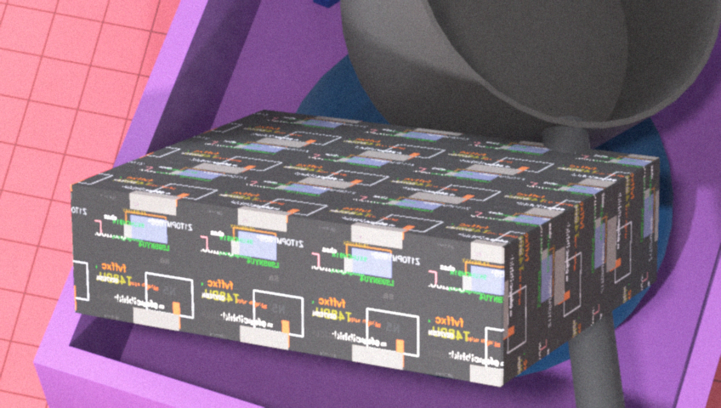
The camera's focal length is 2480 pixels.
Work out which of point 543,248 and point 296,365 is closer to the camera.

point 543,248

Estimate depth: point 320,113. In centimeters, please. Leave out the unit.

131

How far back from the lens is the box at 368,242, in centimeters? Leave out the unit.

105

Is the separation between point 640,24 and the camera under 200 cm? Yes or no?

Yes

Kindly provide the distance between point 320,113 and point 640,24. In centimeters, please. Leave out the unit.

17

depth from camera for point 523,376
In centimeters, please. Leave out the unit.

126

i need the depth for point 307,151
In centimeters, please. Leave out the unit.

118

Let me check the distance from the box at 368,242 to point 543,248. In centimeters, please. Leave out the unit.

7

